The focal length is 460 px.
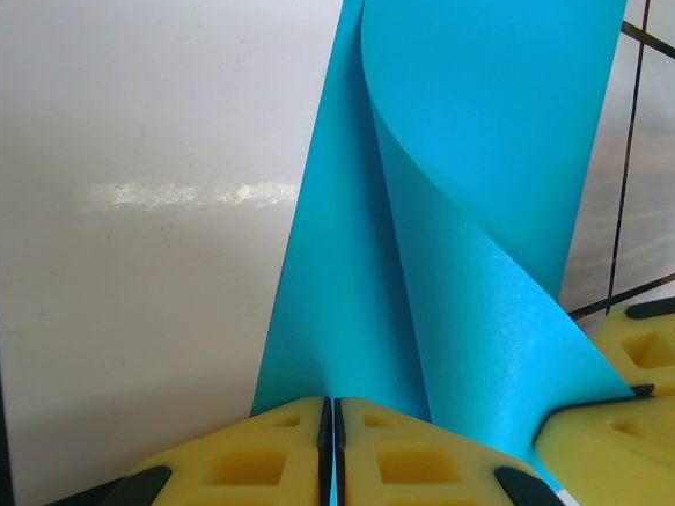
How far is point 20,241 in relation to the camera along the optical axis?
0.188 feet

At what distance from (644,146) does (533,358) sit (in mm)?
138

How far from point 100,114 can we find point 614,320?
127 mm

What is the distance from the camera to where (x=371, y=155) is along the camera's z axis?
0.09m

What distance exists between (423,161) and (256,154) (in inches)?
1.63

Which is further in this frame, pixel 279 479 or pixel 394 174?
pixel 394 174

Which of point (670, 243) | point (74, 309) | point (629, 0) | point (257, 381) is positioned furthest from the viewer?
point (670, 243)

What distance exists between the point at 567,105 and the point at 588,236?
5.0 centimetres

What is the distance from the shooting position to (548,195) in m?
0.14

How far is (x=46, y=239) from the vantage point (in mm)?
59

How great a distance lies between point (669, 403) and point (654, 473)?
0.67 inches

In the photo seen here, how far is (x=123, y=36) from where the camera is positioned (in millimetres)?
61

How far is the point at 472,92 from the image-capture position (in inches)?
4.33

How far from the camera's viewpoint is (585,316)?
173mm

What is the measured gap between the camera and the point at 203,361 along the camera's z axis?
0.08 m

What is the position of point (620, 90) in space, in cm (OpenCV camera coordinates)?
(10.0, -5.7, 16.3)

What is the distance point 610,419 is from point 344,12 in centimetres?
9.9

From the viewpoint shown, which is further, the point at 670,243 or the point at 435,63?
the point at 670,243

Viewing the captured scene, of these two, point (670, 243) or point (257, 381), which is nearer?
point (257, 381)

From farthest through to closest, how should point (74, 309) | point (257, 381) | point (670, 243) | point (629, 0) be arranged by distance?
point (670, 243), point (629, 0), point (257, 381), point (74, 309)

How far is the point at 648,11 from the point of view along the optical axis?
0.17m

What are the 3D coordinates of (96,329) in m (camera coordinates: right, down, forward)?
(-0.035, 0.011, 0.065)

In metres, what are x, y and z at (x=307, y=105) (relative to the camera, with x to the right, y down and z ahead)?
(-0.005, -0.026, 0.082)
